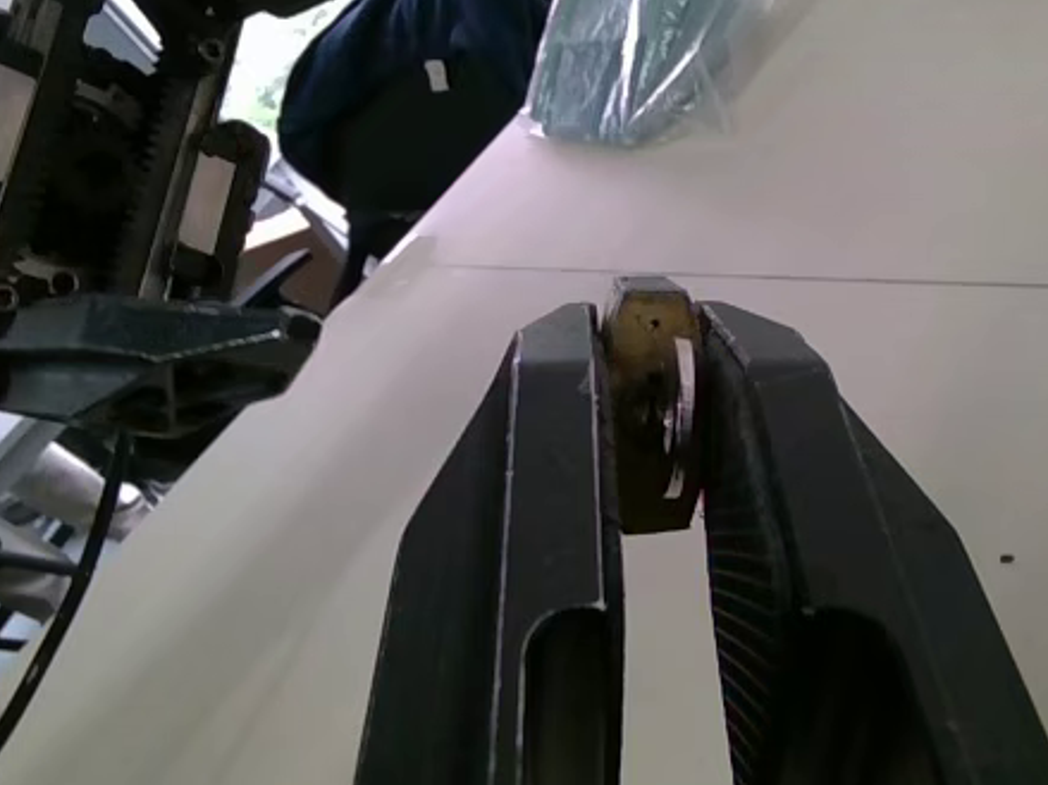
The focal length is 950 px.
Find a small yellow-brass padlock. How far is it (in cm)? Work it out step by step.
Location: (648, 394)
Endpoints: (651, 280), (651, 533)
Apparent size = 533 - 280 = 253 px
Actual size ≈ 2.5 cm
Distance = focal length · actual size / apparent size = 950 · 2.5 / 253 = 9.4 cm
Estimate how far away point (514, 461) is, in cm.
6.9
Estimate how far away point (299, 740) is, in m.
0.34
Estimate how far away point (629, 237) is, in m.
0.47
